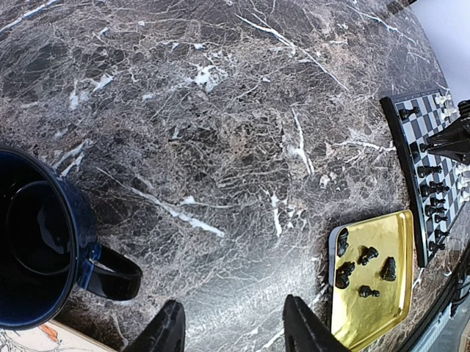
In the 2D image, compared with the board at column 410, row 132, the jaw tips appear lower.
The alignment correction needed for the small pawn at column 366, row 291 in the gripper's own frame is 16.5 cm right and 14.5 cm down.
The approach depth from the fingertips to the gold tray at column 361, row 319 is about 10.0 cm.
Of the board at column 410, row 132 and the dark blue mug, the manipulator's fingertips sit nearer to the dark blue mug.
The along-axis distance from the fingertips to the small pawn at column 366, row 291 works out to 11.5 cm.
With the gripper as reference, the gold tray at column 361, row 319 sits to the right.
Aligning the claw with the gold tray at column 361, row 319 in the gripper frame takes 16.8 cm right and 18.5 cm down.
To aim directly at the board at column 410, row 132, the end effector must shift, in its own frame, up.
